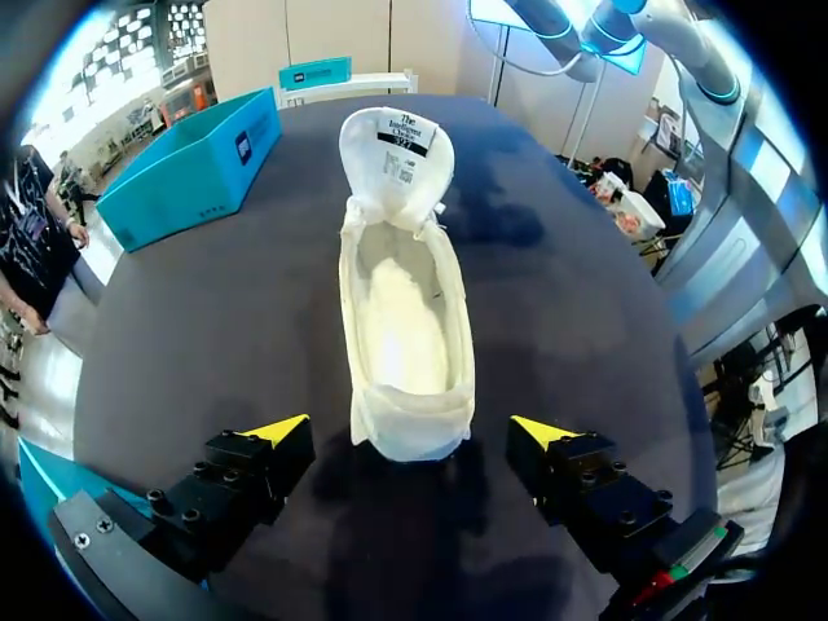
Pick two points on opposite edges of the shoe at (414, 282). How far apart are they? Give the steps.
Real span: about 7.3 cm
Endpoints: (340, 288), (461, 279)
Span in pixels = sqrt((461 - 340)^2 + (288 - 279)^2) = 121 px
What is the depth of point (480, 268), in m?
0.295
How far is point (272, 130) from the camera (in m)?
0.451
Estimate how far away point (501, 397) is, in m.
0.221
